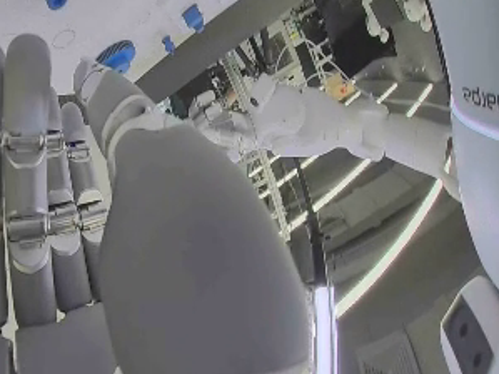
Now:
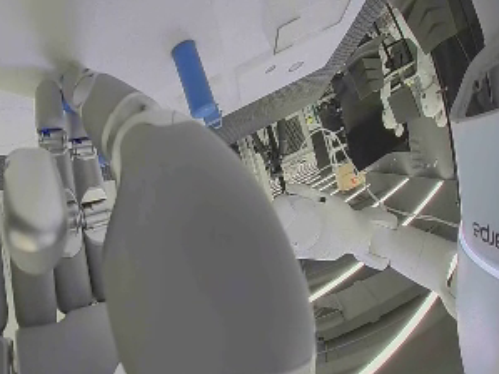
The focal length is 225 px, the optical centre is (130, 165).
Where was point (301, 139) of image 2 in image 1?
[286, 55]
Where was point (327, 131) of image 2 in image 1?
[312, 44]
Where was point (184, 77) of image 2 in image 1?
out of view
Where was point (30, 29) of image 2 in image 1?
out of view
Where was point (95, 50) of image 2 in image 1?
out of view
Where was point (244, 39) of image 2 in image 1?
out of view
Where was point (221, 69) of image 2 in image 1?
out of view
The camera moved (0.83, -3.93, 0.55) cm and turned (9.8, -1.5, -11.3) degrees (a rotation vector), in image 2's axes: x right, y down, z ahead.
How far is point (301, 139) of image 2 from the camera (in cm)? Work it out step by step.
In image 1: (286, 55)
Lens distortion: too large to triangulate
Estimated depth ≈ 214.8 cm
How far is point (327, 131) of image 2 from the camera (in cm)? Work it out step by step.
In image 1: (312, 44)
Lens distortion: too large to triangulate
Estimated depth ≈ 215.3 cm
